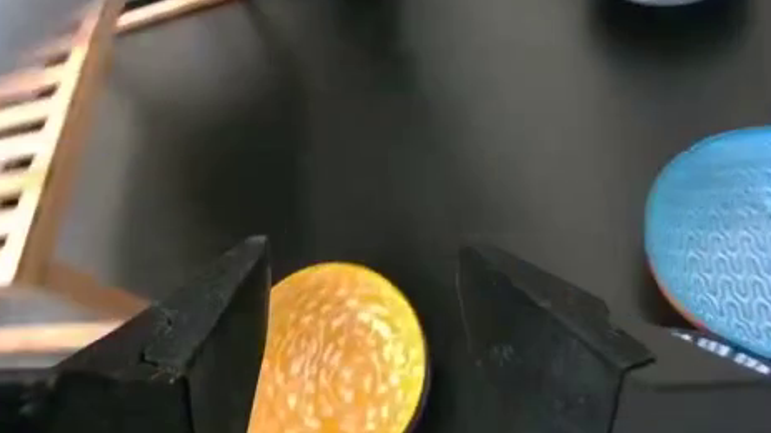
the depth at the light blue bowl @ (746, 199) (centimeters)? Format: JSON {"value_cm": 28.2}
Compute the lateral displacement of the light blue bowl @ (746, 199) from the center of the fingertips. Measure in centimeters. Format: JSON Count left as positive. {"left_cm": -21.7}
Question for the scene: gripper goes 9 cm ahead in its facing direction — is the yellow bowl @ (342, 373) still beyond it? Format: JSON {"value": true}
